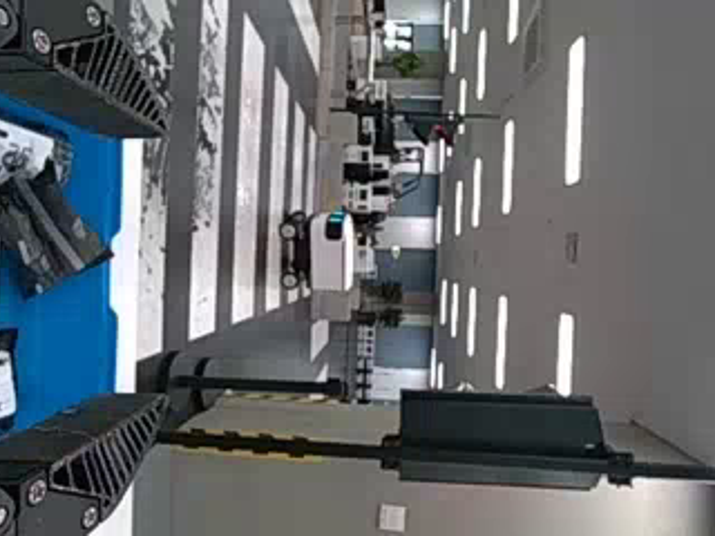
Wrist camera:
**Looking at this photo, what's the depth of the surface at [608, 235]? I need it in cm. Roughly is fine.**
364 centimetres

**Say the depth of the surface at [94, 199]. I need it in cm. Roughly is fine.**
48 centimetres

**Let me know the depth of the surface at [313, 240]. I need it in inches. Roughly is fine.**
188 inches

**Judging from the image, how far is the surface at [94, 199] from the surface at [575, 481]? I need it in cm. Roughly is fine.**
186 centimetres

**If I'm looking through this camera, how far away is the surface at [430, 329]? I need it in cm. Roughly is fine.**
1206 centimetres

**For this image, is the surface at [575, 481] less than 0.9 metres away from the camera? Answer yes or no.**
no

